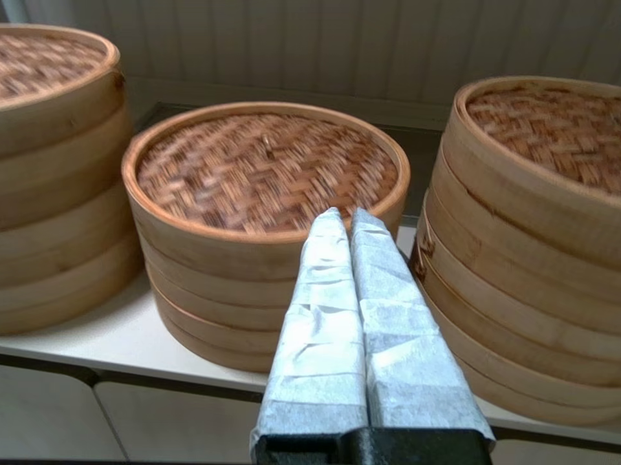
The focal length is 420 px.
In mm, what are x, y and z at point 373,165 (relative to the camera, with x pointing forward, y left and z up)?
(413, -62, 67)

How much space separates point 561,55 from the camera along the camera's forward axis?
77.0 centimetres

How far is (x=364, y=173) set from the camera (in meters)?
0.399

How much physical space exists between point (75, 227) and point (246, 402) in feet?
0.810

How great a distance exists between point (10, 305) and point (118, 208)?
0.465ft

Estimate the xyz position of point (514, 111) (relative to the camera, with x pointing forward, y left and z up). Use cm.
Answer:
(36.9, -18.1, 10.8)

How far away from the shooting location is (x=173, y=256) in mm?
353

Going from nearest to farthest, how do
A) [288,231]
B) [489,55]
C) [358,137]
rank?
[288,231]
[358,137]
[489,55]

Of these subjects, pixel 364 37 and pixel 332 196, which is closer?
pixel 332 196

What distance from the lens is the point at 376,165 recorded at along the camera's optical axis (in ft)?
1.360

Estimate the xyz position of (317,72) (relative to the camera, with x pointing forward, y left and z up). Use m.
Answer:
(0.865, -0.015, 0.334)

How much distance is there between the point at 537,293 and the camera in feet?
1.028

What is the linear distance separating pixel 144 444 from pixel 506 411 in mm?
425

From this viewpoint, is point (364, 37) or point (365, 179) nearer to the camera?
point (365, 179)

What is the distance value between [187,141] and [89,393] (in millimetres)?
298

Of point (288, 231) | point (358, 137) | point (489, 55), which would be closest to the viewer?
point (288, 231)

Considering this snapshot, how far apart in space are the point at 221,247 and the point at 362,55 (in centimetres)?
65.2

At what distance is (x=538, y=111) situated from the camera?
0.370 m

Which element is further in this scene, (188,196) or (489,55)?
(489,55)

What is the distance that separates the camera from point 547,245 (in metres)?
0.291

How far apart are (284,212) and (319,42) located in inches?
23.78

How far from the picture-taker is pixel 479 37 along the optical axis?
77.7 centimetres

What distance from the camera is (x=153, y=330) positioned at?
1.472ft
